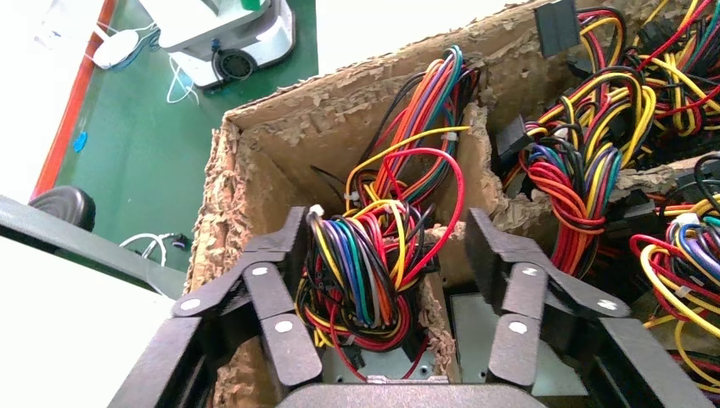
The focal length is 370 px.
Prompt: Quick one: depth of the spot at (x=678, y=381)?
Options: 4.8 centimetres | 7.1 centimetres
Response: 7.1 centimetres

Prompt: Quick one: depth of the spot at (x=535, y=87)?
Options: 42.7 centimetres | 22.4 centimetres
Response: 22.4 centimetres

Prompt: Quick one: depth of the spot at (x=654, y=82)?
Options: 70.5 centimetres | 9.1 centimetres | 18.0 centimetres | 35.7 centimetres
Response: 18.0 centimetres

Prompt: Quick one: depth of the spot at (x=40, y=20)?
Options: 233.0 centimetres | 415.0 centimetres
Response: 233.0 centimetres

Prompt: Quick one: depth of the spot at (x=109, y=187)?
Options: 97.1 centimetres | 190.8 centimetres | 49.4 centimetres | 25.2 centimetres
Response: 190.8 centimetres

Prompt: Quick one: depth of the spot at (x=250, y=75)?
Options: 64.7 centimetres | 197.3 centimetres | 113.0 centimetres | 37.0 centimetres
Response: 197.3 centimetres

